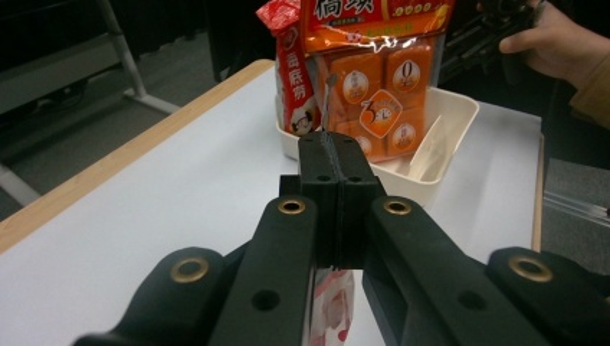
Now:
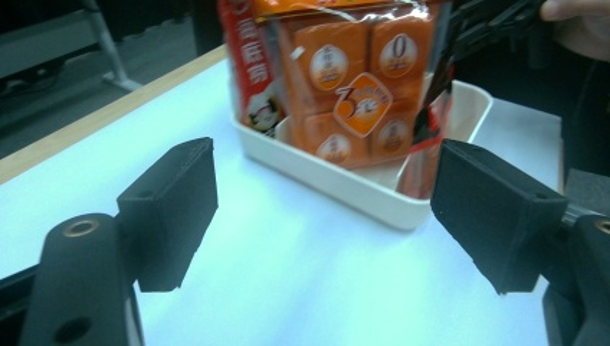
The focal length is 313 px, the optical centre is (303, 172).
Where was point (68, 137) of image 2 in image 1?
[138, 147]
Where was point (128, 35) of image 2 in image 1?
[144, 53]
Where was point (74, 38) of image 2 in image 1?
[99, 59]
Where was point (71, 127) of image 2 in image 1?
[138, 139]
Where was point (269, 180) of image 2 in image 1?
hidden
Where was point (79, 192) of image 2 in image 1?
[161, 188]
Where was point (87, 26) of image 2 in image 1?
[111, 48]
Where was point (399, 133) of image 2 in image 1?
[408, 134]
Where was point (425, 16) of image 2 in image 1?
[425, 46]
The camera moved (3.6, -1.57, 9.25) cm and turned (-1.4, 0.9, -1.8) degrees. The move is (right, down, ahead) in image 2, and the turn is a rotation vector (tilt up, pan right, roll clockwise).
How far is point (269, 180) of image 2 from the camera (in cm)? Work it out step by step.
In image 1: hidden, so can't triangulate
Estimated depth ≈ 33.7 cm
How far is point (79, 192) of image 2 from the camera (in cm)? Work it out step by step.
In image 1: (161, 188)
Lens distortion: small
With the camera's turn undone = (161, 188) rotated by (1.4, -0.9, 1.8) degrees = (155, 176)
Shift in x = 155 - 79 = 76 px
Pixels from centre = 155 - 303 = -148 px
Depth = (focal length * move right - pixels from centre * move ahead) / shift = (313 * 3.6 - (-148) * 9.25) / 76 = (1126.8 - (-1369)) / 76 = 2495.8 / 76 = 32.8 cm
